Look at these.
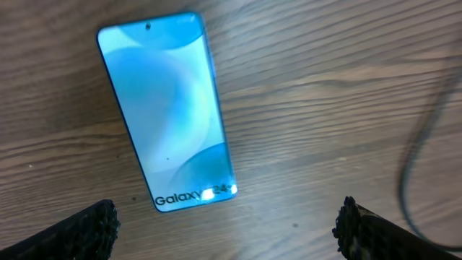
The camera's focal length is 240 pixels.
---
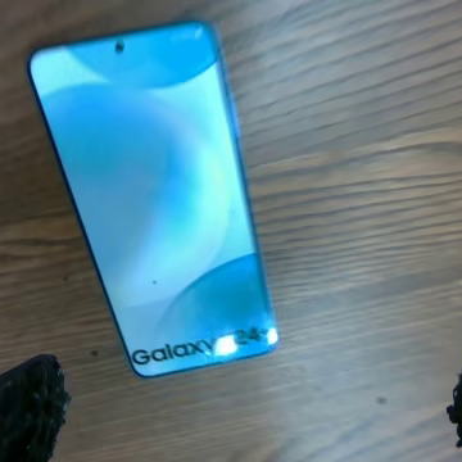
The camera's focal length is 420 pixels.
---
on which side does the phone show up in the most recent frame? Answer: left
